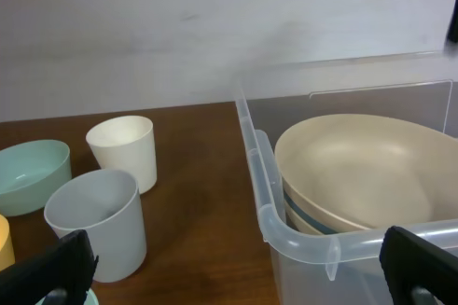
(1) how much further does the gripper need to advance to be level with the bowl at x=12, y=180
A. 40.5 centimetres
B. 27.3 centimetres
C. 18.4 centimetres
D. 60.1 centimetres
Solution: B. 27.3 centimetres
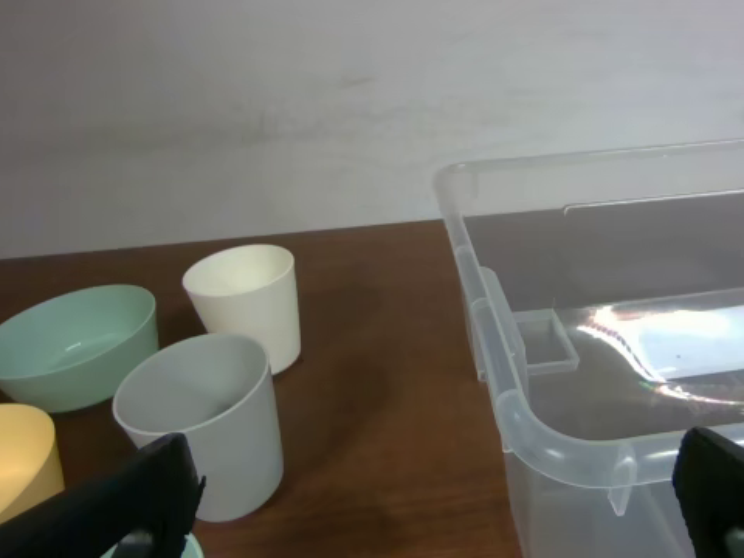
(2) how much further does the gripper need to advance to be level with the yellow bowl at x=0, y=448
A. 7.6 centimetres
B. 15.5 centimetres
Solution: B. 15.5 centimetres
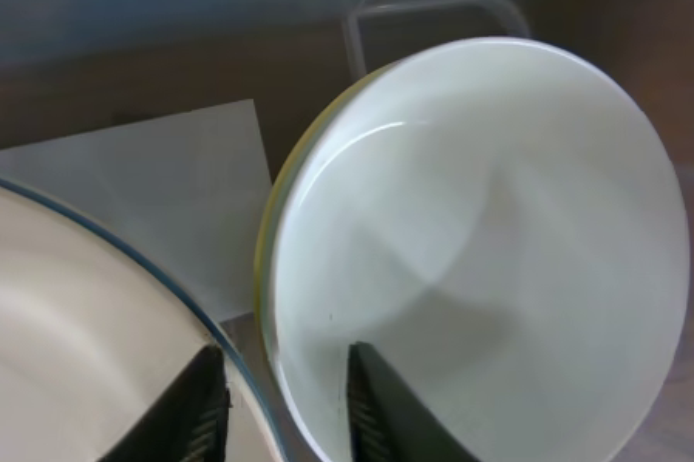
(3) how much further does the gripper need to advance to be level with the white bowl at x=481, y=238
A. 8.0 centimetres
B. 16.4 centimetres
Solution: A. 8.0 centimetres
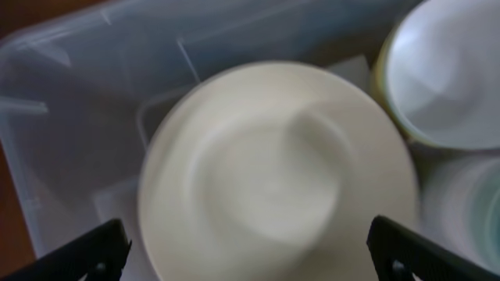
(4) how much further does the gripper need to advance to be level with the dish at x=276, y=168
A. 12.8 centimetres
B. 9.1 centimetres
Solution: A. 12.8 centimetres
